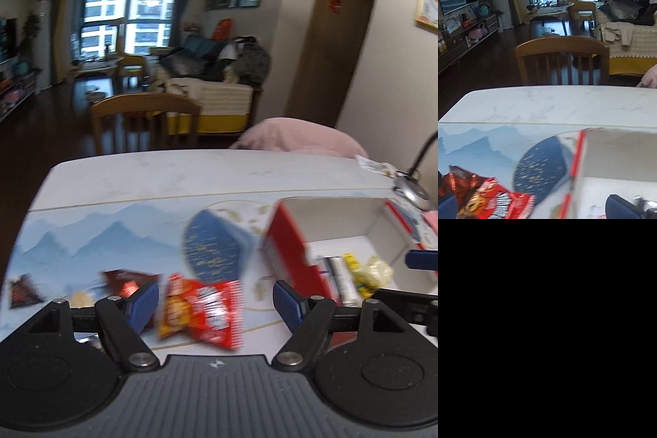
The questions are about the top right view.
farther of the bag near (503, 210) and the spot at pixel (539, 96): The spot at pixel (539, 96).
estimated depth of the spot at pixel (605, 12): 2.4 metres.
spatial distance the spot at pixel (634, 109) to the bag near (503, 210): 0.4 metres.
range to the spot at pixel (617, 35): 1.8 metres.
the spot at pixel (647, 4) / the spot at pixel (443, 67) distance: 2.5 metres.
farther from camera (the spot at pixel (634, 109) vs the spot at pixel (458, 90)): The spot at pixel (458, 90).
